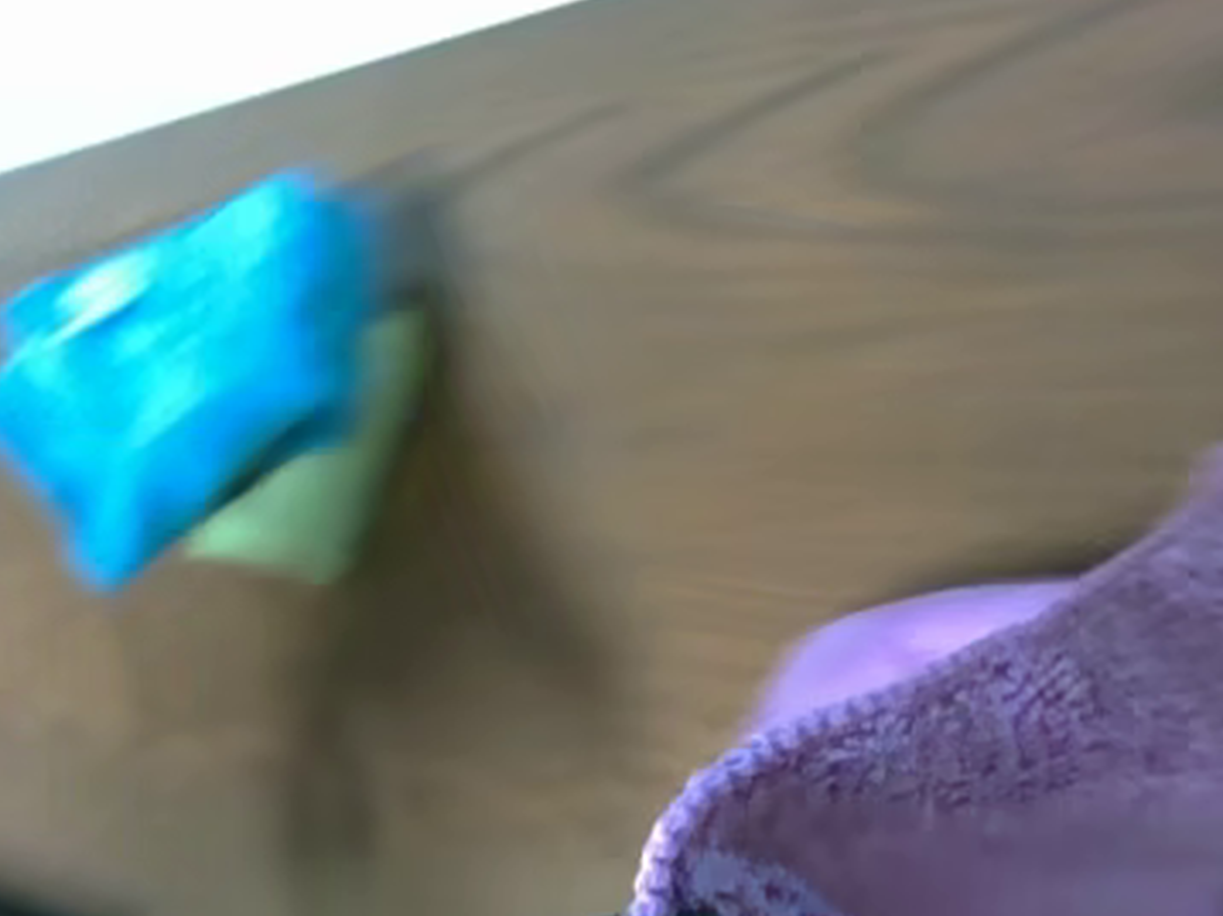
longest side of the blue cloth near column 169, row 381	0.175 m
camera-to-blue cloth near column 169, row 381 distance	0.431 m
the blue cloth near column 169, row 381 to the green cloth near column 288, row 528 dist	0.074 m
